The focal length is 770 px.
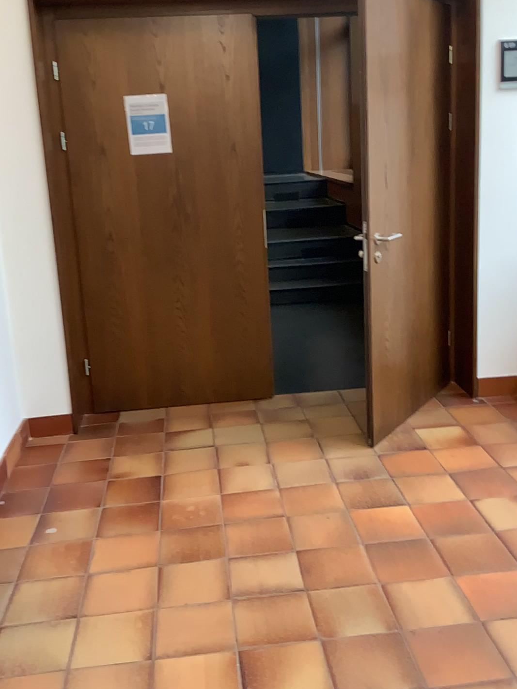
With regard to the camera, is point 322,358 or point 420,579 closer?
point 420,579

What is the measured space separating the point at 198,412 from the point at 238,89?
176 cm

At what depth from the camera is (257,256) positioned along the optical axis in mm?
4239

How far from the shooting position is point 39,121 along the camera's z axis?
12.0 feet

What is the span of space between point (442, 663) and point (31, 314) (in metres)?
2.58

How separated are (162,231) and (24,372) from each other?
1.03m

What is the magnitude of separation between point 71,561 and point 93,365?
5.27 ft

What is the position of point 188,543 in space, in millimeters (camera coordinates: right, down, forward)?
(-263, 742, 2950)

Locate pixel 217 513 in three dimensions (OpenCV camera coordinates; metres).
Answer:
(-0.17, 0.68, 3.16)

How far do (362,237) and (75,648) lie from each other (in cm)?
209

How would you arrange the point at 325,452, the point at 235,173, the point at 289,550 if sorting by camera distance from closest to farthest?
the point at 289,550
the point at 325,452
the point at 235,173

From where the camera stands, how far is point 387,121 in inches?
137

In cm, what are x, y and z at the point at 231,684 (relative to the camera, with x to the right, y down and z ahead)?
(-7, 94, 221)

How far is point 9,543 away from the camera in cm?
301

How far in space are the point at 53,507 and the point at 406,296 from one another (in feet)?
6.49

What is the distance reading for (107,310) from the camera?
4233mm

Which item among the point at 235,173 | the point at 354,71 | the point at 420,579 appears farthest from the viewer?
the point at 235,173

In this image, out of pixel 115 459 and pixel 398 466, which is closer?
pixel 398 466

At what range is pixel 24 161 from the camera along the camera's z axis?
3716 mm

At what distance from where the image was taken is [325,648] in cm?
233

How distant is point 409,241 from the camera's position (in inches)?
158

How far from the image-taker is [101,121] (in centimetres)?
396

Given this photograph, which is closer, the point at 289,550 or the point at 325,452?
the point at 289,550
